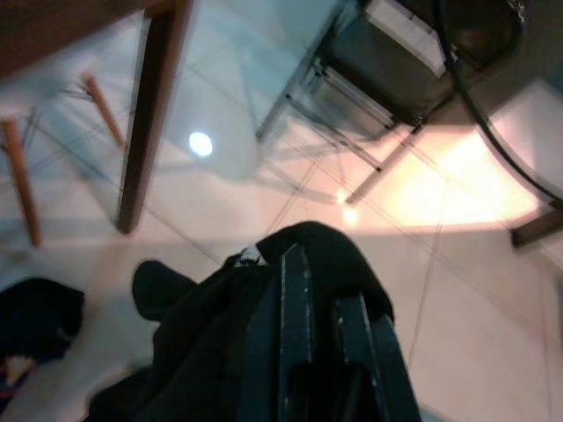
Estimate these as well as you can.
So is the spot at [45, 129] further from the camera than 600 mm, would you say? Yes.
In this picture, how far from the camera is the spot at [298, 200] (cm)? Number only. 122.4
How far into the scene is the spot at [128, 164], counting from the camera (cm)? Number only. 62.8
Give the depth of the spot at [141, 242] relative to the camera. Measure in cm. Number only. 91.9
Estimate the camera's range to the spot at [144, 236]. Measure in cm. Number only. 93.0
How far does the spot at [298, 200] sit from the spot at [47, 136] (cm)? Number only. 74.9
